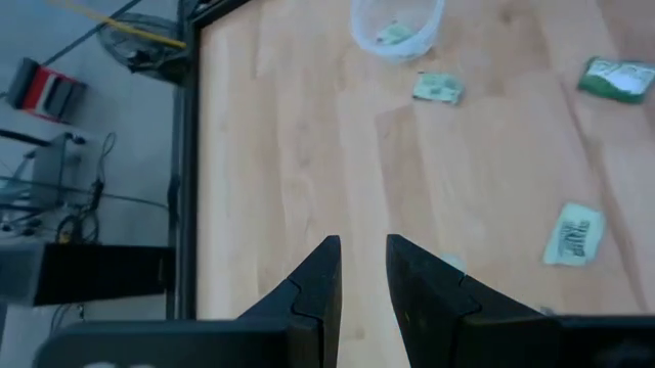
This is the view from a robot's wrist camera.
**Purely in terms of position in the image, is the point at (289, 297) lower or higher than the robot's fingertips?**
lower

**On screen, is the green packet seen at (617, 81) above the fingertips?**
yes

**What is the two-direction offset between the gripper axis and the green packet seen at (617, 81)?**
right: 0.241 meters and up: 0.045 meters

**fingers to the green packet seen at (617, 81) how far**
0.320 meters

